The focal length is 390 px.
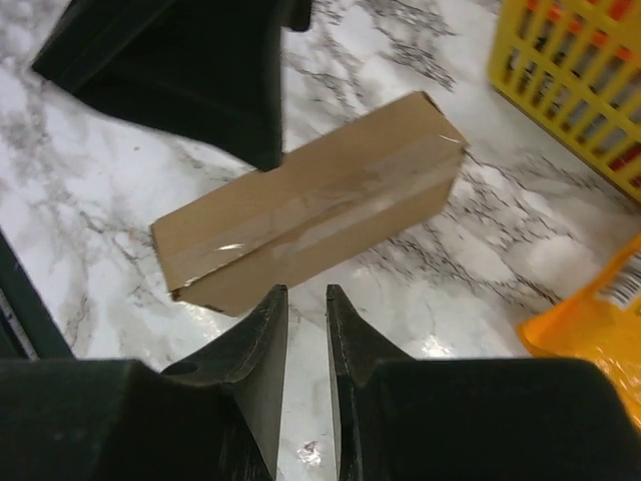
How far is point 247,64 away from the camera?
11.0 cm

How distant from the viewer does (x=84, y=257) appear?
1.085 feet

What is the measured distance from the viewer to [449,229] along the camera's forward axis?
0.993ft

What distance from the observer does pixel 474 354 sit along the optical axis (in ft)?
0.917

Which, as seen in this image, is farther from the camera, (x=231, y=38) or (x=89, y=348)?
(x=89, y=348)

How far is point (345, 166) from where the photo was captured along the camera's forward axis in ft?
0.722

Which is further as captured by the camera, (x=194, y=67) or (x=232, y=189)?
(x=232, y=189)

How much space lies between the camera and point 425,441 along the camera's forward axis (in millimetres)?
32

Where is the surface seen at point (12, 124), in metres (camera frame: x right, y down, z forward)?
(-0.298, -0.113, 0.373)

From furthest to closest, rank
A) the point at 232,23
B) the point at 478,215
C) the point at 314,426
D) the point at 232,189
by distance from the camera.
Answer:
the point at 478,215 > the point at 314,426 > the point at 232,189 > the point at 232,23

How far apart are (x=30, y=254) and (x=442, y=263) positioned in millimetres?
346

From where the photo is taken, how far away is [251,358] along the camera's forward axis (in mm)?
85

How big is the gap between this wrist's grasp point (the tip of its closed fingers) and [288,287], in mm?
149

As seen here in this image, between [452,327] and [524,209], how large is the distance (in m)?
0.107

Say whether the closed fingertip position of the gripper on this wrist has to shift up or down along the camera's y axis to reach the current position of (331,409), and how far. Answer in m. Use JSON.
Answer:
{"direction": "down", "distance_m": 0.100}

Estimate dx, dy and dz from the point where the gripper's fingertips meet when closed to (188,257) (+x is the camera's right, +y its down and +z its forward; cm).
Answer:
(-6.8, -1.2, 6.7)

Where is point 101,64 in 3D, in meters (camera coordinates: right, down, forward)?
(-0.055, -0.044, 0.096)

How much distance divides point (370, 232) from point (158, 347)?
0.612ft

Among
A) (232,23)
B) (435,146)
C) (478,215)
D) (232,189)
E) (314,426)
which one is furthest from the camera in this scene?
(478,215)

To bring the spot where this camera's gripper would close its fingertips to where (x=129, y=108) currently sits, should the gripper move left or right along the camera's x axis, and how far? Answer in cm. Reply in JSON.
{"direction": "left", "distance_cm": 5.2}

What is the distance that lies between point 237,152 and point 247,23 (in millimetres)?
59

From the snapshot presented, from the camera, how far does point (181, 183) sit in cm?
33.7

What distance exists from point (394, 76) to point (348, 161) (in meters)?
0.162

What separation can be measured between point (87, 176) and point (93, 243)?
63mm

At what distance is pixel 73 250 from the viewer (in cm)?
33.4

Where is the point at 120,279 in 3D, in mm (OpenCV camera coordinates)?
(-167, 30, 322)

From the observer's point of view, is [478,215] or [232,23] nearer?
[232,23]
